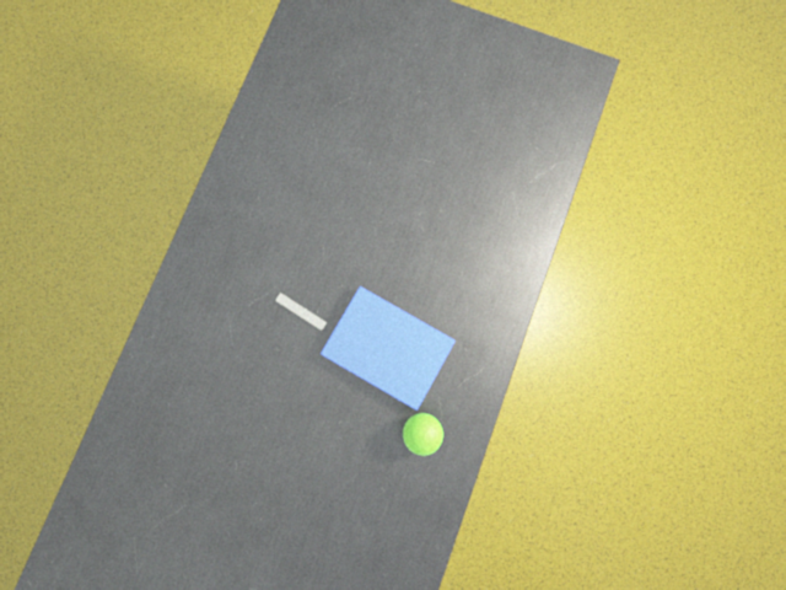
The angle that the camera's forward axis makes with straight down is 6 deg.
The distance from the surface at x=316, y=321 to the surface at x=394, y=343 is 5.0 in.
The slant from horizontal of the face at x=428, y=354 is 0 deg.
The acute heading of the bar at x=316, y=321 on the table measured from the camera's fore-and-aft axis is 59 deg.
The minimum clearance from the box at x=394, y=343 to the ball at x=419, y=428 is 0.2 in.
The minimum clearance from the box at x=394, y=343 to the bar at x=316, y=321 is 0.7 in.
